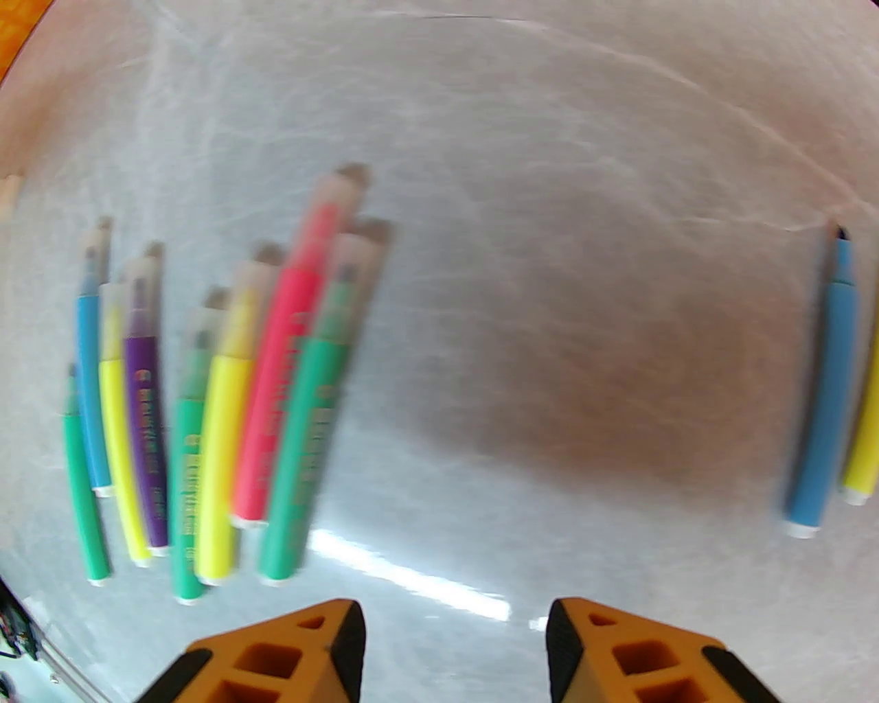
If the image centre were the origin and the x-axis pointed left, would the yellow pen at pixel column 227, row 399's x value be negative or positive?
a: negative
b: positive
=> b: positive
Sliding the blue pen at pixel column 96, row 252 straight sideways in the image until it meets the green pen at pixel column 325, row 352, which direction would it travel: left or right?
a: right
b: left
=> a: right
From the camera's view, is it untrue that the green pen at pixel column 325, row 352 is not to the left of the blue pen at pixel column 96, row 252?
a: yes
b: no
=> b: no
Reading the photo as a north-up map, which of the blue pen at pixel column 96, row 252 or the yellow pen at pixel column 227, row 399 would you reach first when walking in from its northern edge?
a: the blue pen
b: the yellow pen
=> a: the blue pen
